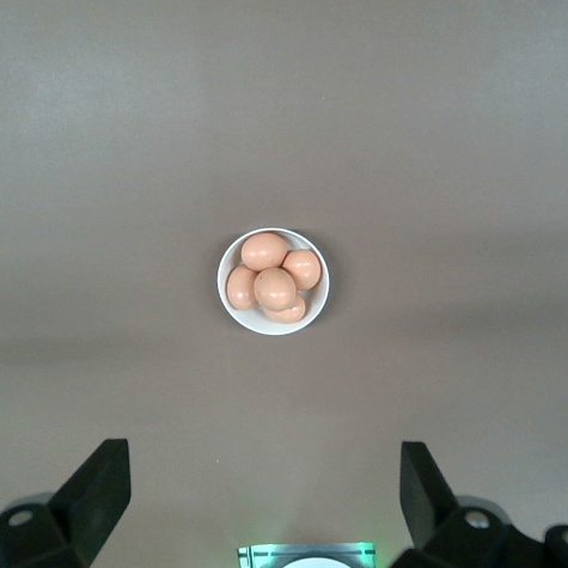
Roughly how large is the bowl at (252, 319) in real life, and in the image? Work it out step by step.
Real size ≈ 12.0 cm
Edges: (218, 281), (329, 281)
Size in the image = 329 - 218 = 111 px
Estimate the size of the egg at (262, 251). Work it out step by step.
Real size ≈ 4.6 cm
Edges: (242, 251), (286, 251)
Size in the image = 286 - 242 = 44 px
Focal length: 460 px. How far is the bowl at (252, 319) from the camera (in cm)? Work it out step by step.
Distance from the camera = focal length * real size / size in the image = 460 * 12.0 / 111 = 49.7 cm
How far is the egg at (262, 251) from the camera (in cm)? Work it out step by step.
Distance from the camera = focal length * real size / size in the image = 460 * 4.6 / 44 = 48.1 cm
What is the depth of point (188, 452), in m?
0.615
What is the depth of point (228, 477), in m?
0.625
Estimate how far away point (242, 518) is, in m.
0.645
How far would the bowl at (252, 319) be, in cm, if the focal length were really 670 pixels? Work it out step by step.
Distance from the camera = focal length * real size / size in the image = 670 * 12.0 / 111 = 72.4 cm
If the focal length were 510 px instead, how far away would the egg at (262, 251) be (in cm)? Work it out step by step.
Distance from the camera = focal length * real size / size in the image = 510 * 4.6 / 44 = 53.3 cm
